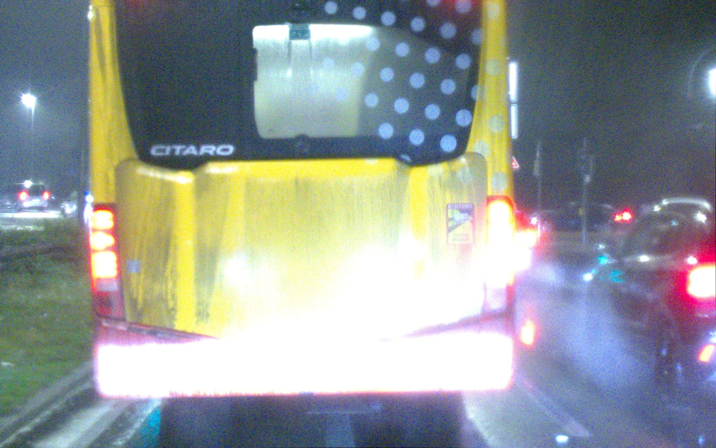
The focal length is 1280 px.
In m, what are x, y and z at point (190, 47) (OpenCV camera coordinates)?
(-0.92, -0.95, 7.11)

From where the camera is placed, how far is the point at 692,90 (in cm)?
1100

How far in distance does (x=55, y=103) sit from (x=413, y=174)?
2.05 m

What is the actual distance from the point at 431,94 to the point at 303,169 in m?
0.83

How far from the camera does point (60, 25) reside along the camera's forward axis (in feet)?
23.3

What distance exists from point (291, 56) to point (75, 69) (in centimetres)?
119

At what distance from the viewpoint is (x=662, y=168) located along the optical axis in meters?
11.1

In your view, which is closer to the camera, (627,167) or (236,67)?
(236,67)

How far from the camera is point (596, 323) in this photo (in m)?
10.3

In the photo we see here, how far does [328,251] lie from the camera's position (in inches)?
280

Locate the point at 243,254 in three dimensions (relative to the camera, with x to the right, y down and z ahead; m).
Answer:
(-0.62, 0.20, 7.13)

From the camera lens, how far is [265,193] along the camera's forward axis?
7.11 m

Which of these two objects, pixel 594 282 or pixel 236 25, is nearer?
pixel 236 25

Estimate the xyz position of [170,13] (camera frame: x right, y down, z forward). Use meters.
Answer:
(-1.03, -1.14, 7.12)

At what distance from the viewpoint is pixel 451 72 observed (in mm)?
7144

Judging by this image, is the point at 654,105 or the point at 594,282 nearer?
the point at 594,282

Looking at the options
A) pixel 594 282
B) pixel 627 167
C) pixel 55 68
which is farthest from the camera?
pixel 627 167

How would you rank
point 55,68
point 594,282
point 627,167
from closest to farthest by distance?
point 55,68 → point 594,282 → point 627,167

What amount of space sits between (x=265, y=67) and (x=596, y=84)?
3500 centimetres

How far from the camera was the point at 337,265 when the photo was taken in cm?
713

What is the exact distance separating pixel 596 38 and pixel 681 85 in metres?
31.0

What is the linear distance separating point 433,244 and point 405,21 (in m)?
1.24

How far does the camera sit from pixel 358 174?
23.4 feet
